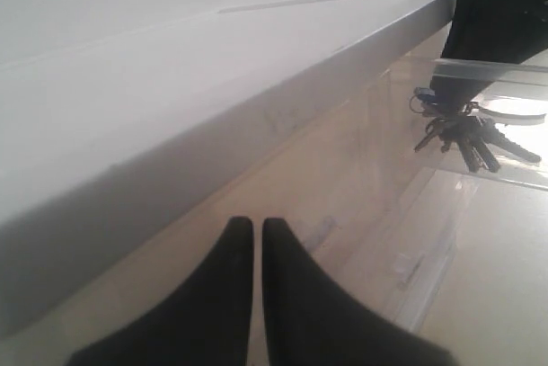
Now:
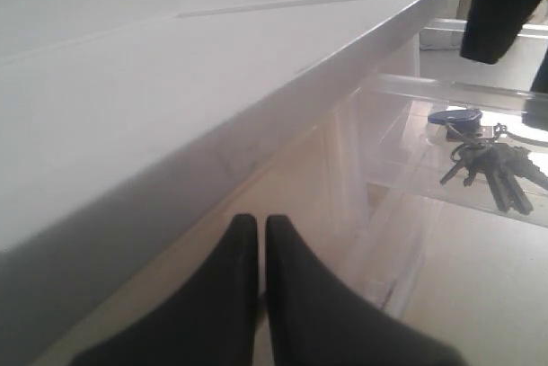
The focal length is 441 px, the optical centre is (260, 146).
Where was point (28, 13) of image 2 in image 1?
[98, 14]
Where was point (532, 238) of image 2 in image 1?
out of view
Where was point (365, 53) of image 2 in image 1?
[396, 37]
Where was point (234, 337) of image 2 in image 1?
on the gripper
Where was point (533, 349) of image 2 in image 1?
out of view
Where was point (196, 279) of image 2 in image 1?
on the gripper
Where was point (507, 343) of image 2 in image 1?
[537, 315]
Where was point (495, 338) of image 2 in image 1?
[526, 311]
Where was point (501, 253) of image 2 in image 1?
[535, 236]
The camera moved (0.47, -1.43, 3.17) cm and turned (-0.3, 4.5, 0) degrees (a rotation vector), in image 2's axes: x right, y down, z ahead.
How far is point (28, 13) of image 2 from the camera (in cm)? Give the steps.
Match in image 1: (98, 14)
Lens distortion: small
With the camera's turn undone = (98, 14) rotated by (0.3, -4.5, 0) degrees = (57, 7)
Parallax in x = 57 - 28 = 29 px
Pixels from centre = 57 - 260 = -203 px
Depth = (focal length * move right - pixels from centre * move ahead) / parallax = (441 * 0.47 - (-203) * 3.17) / 29 = (207.27 - (-643.51)) / 29 = 850.78 / 29 = 29.3 cm
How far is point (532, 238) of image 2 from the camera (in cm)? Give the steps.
Match in image 1: out of view, so can't triangulate
Depth ≈ 40.7 cm
